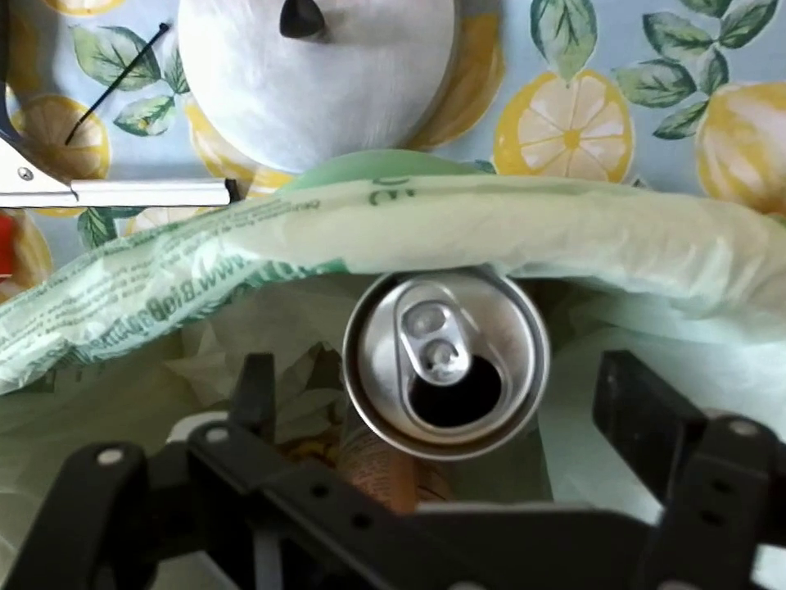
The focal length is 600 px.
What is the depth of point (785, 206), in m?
0.321
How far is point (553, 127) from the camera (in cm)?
33.0
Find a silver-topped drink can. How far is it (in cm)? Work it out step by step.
Location: (494, 327)
Opposite edges: (342, 373), (548, 358)
Size in pixels = √((548 - 342)² + (373 - 358)²) = 207 px
Physical size ≈ 5.3 cm
Depth = focal length · physical size / size in pixels = 600 · 5.3 / 207 = 15.4 cm
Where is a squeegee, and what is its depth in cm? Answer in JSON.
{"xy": [11, 193], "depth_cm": 37.4}
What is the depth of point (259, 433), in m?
0.124
